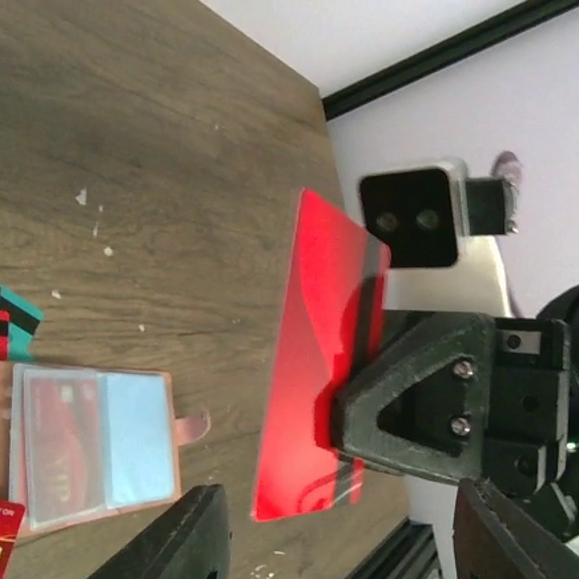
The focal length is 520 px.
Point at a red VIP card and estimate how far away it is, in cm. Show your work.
Location: (329, 336)
Edge pixels: (304, 513), (344, 214)
Apparent size = sqrt((344 - 304)**2 + (513 - 214)**2) = 302 px
Real size ~ 8.6 cm
Depth = focal length * real size / apparent size = 520 * 8.6 / 302 = 14.8 cm
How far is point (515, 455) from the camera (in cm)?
19.6
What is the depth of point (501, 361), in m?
0.21
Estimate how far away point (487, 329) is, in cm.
19.7
